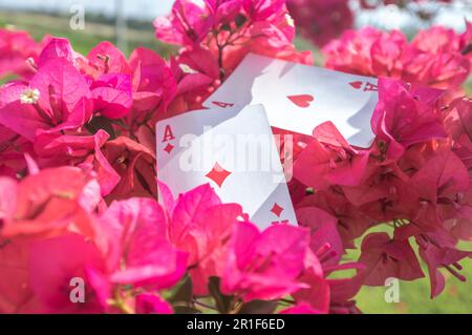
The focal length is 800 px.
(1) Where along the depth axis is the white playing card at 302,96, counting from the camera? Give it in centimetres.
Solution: 44.5
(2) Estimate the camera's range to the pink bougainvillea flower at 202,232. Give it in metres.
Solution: 0.326
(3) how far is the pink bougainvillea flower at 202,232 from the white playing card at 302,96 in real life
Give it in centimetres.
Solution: 14.6
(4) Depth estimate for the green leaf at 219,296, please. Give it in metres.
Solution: 0.316
